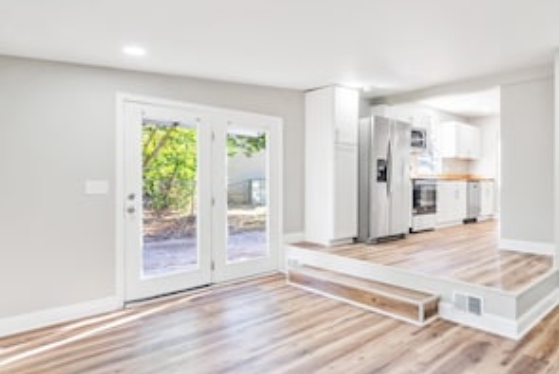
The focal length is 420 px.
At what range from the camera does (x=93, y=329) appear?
3964 mm

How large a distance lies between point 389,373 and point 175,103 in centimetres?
349

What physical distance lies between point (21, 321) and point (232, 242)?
203 cm

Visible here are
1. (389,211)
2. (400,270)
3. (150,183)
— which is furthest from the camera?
(389,211)

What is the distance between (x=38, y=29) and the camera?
3.48 meters

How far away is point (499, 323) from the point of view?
2943mm

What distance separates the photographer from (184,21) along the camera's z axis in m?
3.22

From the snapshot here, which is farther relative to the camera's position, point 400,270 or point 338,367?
point 400,270

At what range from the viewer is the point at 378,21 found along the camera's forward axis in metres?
3.04

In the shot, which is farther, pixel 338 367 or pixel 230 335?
pixel 230 335

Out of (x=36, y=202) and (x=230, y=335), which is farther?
(x=36, y=202)

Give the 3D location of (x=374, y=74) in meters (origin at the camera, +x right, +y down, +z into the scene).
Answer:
(1.17, -1.29, 4.70)

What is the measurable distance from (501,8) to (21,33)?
349cm

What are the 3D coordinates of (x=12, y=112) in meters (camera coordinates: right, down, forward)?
(-2.15, -0.63, 4.13)

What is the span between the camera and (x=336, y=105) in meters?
5.29

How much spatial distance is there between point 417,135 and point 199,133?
3.45 m

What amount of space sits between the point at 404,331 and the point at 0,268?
3.40 m

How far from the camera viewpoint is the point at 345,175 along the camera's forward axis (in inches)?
216

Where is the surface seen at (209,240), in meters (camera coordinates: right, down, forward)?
(-0.68, 0.61, 5.04)

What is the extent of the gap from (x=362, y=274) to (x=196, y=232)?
1930 millimetres

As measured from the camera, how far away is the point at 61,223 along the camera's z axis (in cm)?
431

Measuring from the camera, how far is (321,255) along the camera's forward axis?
16.2ft

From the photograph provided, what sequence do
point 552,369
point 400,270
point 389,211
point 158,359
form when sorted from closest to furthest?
point 552,369, point 158,359, point 400,270, point 389,211
